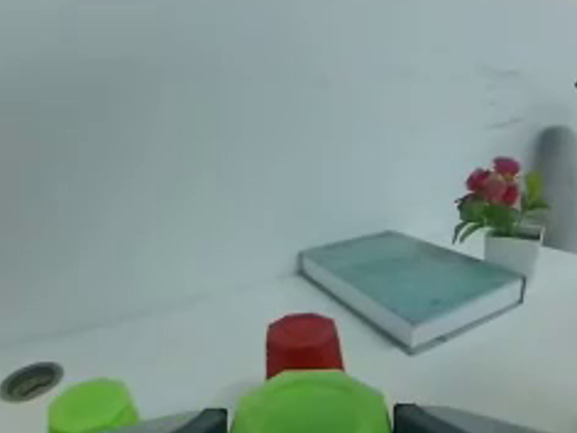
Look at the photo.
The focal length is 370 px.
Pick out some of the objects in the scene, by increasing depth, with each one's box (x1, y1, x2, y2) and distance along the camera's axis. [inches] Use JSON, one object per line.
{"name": "red plastic cup", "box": [266, 313, 345, 379], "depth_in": 8.7}
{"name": "teal hardcover book", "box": [298, 232, 523, 352], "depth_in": 14.3}
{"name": "green potted plant", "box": [452, 157, 550, 281], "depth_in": 15.6}

